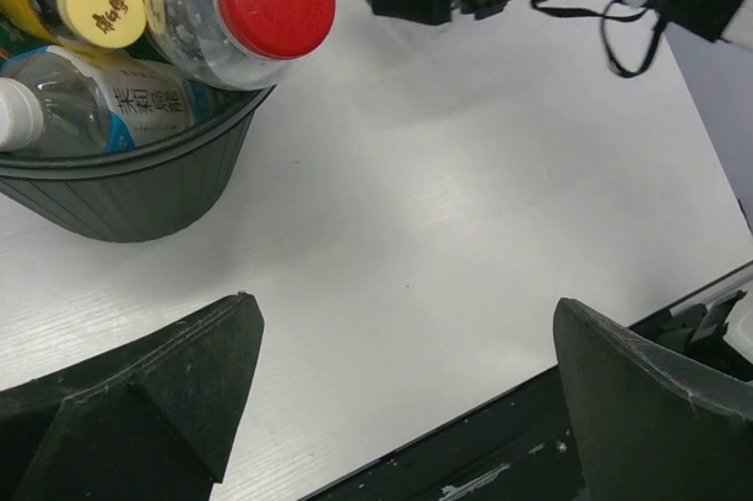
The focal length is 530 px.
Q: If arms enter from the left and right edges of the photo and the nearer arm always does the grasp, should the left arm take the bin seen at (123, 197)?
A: yes
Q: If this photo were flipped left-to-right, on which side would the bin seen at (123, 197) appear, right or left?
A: right
